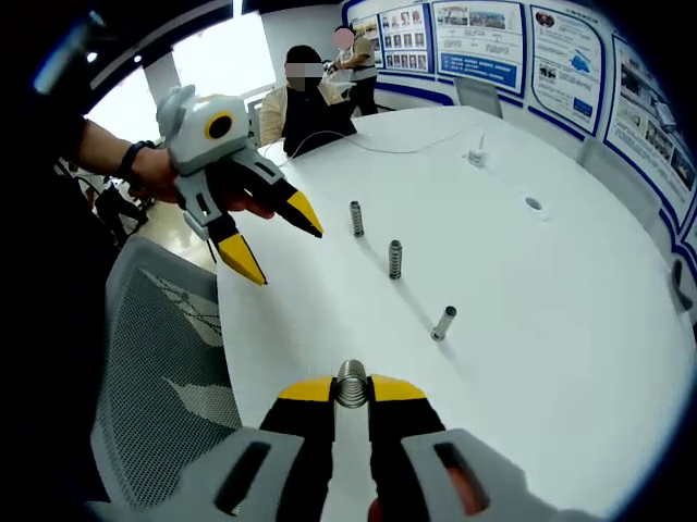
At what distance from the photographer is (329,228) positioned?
35.7cm

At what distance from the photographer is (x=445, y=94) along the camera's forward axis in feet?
6.421

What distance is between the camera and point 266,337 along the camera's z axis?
255 millimetres

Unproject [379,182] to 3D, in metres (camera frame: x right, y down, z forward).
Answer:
(0.052, -0.171, 0.424)

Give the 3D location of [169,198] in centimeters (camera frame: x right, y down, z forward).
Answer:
(-21.0, -8.1, 19.0)

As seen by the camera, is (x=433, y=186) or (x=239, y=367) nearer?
(x=239, y=367)

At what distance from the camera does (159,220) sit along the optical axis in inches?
86.69

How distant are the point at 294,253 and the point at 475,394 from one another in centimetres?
29.9

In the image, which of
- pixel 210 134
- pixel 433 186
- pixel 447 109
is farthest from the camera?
pixel 447 109

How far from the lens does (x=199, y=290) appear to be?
0.304 metres

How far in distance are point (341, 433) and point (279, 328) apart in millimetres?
141

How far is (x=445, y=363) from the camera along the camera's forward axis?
21.2 centimetres

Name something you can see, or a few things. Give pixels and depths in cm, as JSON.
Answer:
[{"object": "table", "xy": [479, 239], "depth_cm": 30.7}, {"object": "small spring", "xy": [351, 382], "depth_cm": 10.7}]

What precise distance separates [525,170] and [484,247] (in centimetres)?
36.5

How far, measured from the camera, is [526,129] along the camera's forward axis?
1348mm

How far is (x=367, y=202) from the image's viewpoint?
386mm

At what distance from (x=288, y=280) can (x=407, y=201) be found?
0.779 feet

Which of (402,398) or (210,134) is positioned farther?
(210,134)
